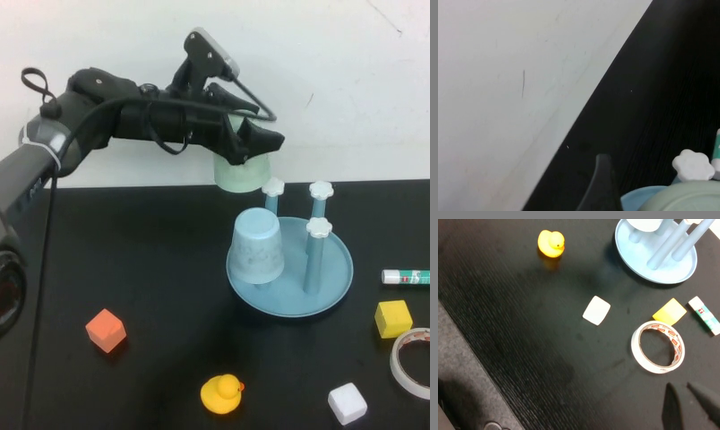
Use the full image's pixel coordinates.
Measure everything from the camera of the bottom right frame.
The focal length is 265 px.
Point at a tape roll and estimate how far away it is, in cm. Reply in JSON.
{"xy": [657, 346], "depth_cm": 48.6}
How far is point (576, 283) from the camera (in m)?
0.497
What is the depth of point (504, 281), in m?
0.461
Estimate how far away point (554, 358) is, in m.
0.430
